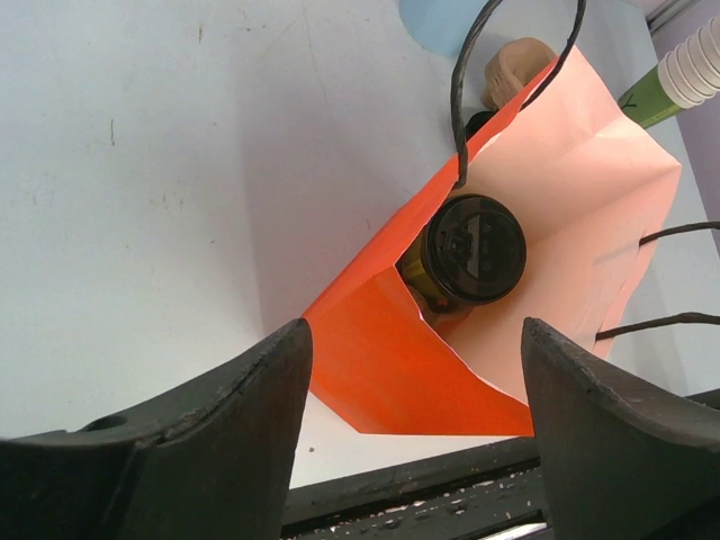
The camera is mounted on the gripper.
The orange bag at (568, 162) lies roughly 9.9 inches from the fingertips.
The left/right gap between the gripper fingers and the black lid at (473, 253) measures 1.7 inches to the right.
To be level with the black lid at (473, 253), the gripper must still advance 6.6 inches.
